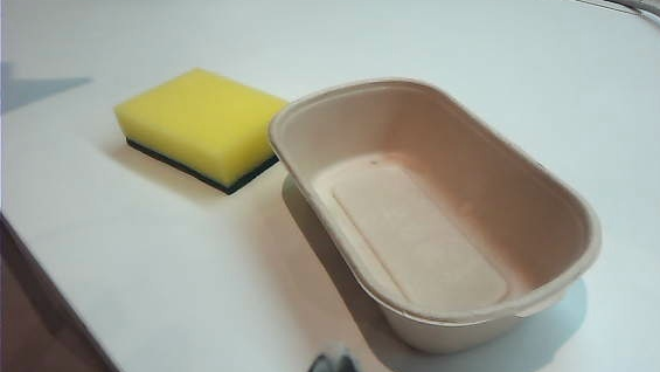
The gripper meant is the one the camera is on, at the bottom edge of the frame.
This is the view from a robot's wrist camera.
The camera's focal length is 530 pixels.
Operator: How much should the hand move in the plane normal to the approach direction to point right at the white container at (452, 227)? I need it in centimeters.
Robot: The gripper should go 4.6 cm to the right and 10.9 cm down.
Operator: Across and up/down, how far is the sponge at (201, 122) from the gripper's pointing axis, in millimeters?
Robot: The alignment correction needed for the sponge at (201, 122) in the gripper's own frame is 111 mm to the left and 77 mm down.
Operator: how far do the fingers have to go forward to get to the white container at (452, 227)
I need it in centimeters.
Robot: Around 17.5 cm to go.
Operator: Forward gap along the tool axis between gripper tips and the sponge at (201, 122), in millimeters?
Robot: 239 mm in the pointing direction.
